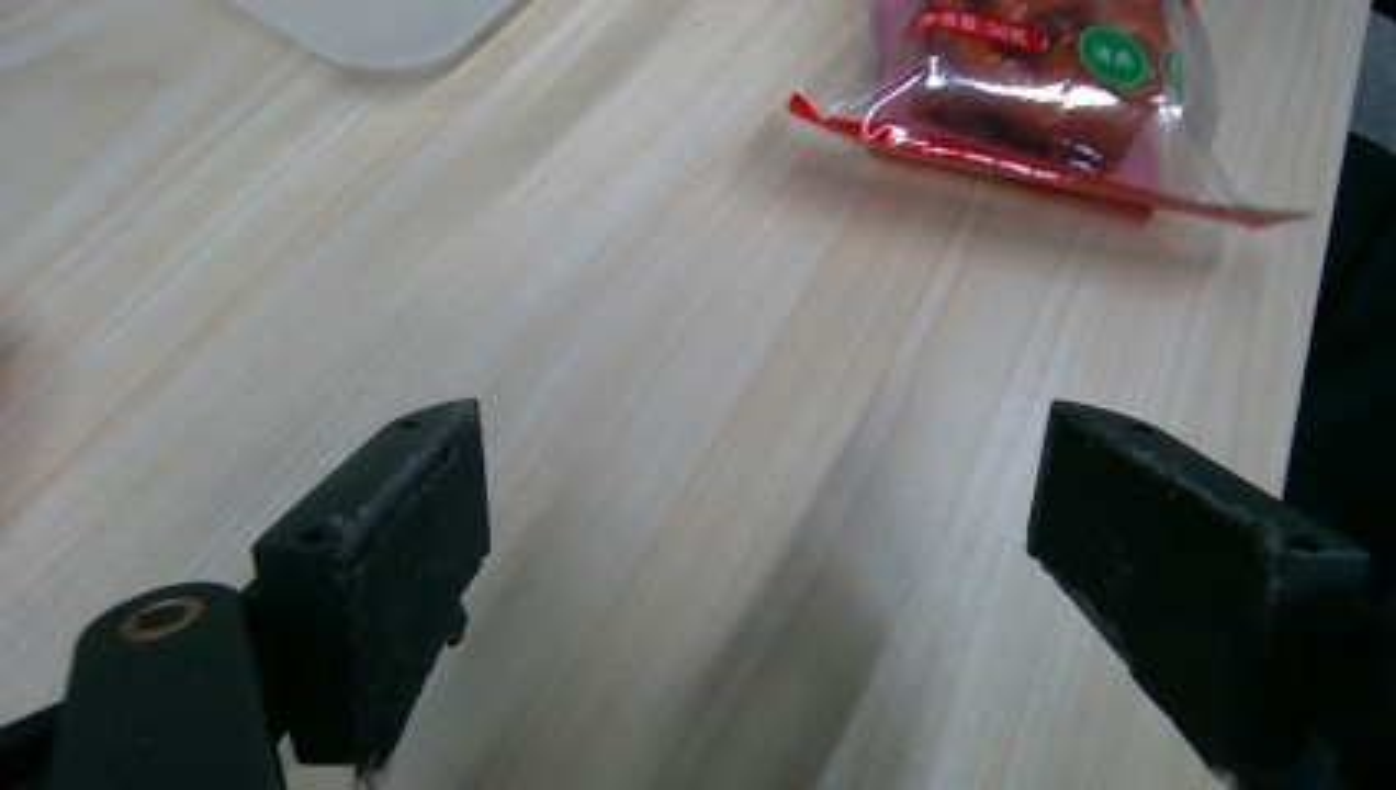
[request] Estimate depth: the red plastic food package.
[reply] 156mm
